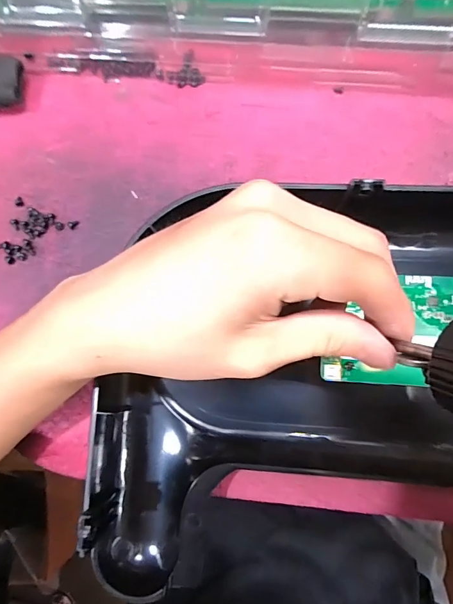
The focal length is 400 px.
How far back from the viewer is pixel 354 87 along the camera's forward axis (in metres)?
0.255

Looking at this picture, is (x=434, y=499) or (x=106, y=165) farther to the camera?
(x=106, y=165)

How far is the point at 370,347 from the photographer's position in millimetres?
154

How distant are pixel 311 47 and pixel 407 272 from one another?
0.474 ft

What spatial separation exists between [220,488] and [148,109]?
0.770 ft

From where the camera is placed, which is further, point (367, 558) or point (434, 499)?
point (367, 558)

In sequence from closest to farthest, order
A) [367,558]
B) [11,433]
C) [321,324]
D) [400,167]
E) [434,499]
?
[321,324] < [11,433] < [434,499] < [400,167] < [367,558]

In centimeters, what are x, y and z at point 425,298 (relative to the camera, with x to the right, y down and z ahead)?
(10.8, -0.1, 22.4)

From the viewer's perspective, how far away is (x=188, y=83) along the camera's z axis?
0.266 m

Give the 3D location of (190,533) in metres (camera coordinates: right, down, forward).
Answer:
(-0.019, 0.119, 0.195)

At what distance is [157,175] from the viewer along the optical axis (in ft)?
0.823

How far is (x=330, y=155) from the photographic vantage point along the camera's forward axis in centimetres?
25.1

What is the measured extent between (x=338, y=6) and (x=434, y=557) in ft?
1.510

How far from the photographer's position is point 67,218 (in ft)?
0.815

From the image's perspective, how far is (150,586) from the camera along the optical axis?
7.38 inches

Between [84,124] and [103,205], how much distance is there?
0.057 meters

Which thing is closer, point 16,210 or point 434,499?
point 434,499

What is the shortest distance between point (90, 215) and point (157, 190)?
0.146 feet

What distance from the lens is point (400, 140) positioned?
24.8 centimetres

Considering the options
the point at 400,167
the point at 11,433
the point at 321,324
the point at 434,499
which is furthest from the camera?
the point at 400,167

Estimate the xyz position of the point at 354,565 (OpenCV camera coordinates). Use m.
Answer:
(0.119, 0.246, 0.361)

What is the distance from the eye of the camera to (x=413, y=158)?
0.808 ft

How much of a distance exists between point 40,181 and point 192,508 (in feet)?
0.705
